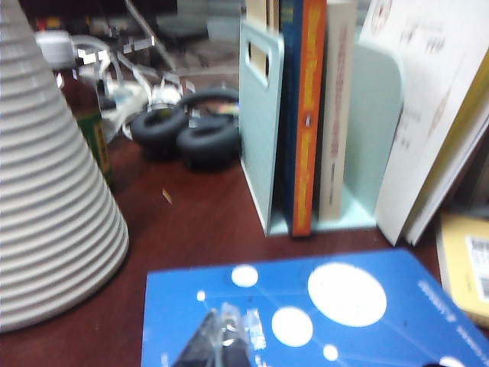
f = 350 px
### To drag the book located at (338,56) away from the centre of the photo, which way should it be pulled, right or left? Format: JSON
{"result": "right"}

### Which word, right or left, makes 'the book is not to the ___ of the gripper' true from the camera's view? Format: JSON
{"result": "left"}

